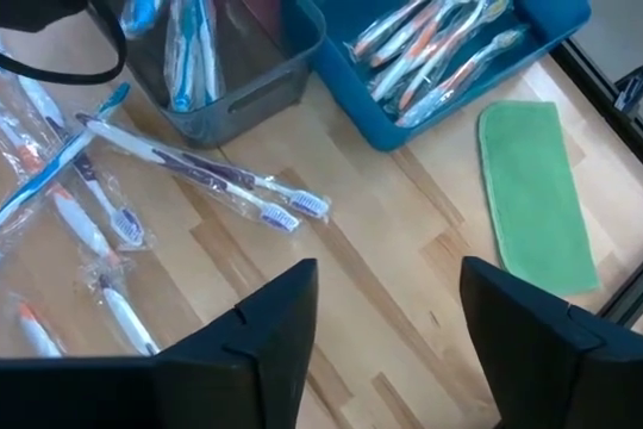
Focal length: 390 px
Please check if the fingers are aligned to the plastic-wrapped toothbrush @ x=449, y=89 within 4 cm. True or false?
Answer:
False
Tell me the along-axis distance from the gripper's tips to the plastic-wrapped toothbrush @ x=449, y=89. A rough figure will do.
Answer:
Around 12 in
